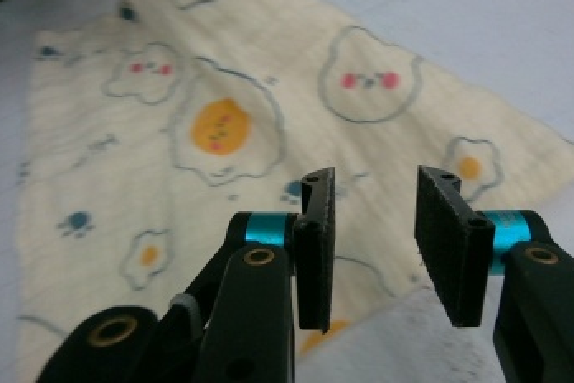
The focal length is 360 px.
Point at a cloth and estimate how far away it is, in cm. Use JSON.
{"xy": [226, 89], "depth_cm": 22.0}
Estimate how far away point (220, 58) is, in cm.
23.4
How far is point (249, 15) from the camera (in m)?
0.252
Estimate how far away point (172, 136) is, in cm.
20.7
